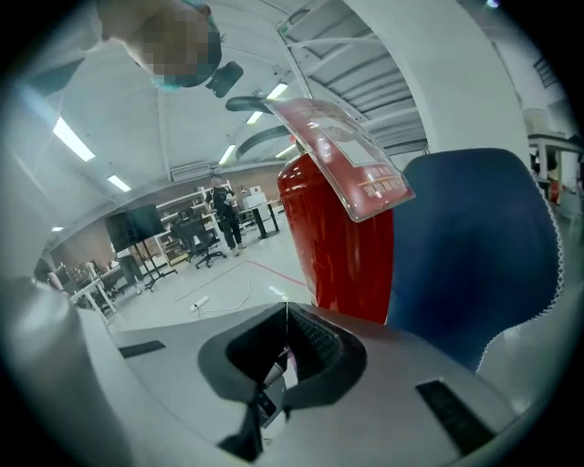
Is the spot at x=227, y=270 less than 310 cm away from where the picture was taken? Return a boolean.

True

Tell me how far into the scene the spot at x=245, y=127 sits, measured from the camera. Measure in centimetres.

294.2 cm

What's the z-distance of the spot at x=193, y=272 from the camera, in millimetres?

2526 mm

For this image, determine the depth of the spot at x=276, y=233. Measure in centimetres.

330.3 cm

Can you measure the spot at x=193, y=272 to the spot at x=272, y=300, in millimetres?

2292 mm

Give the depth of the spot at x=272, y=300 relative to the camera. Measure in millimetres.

1186 mm

